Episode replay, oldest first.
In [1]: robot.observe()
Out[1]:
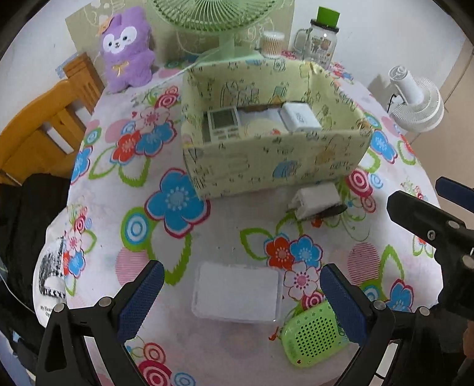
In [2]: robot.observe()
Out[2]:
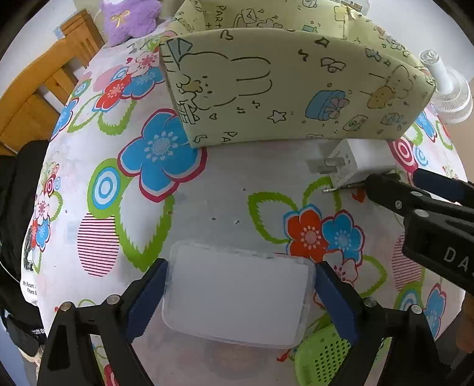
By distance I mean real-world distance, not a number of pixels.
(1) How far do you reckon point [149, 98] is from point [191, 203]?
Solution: 13.6 centimeters
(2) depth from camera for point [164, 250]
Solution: 12.6 centimeters
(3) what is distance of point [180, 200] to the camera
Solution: 13.8 centimeters
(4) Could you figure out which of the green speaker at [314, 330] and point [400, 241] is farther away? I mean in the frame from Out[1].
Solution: point [400, 241]
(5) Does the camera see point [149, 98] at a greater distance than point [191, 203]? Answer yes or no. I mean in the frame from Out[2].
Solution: yes
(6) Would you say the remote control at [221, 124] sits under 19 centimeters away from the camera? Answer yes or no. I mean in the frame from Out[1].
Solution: no
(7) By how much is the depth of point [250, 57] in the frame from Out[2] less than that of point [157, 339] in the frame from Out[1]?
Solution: 8.0 centimeters
